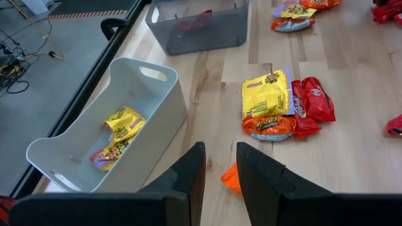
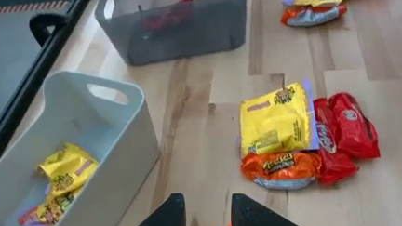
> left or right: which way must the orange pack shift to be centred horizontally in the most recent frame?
left
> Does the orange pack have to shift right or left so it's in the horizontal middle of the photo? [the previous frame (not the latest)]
left
